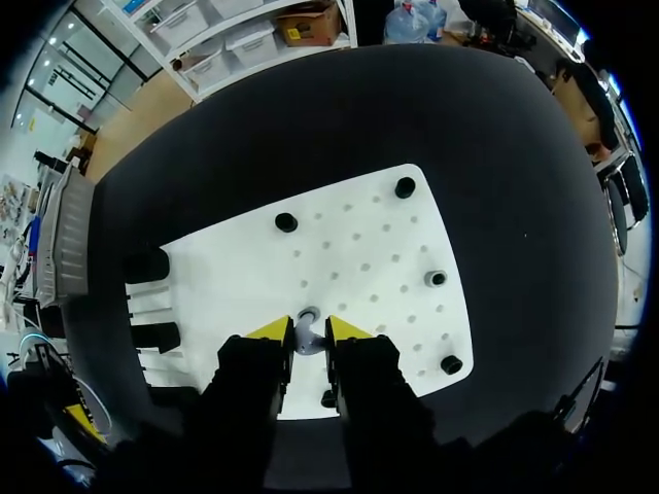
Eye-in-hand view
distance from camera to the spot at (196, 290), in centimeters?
approximately 14.8 cm
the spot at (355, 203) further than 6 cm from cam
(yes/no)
yes
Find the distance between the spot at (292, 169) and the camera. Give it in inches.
approximately 6.2 in
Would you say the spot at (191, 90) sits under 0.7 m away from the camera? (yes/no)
no
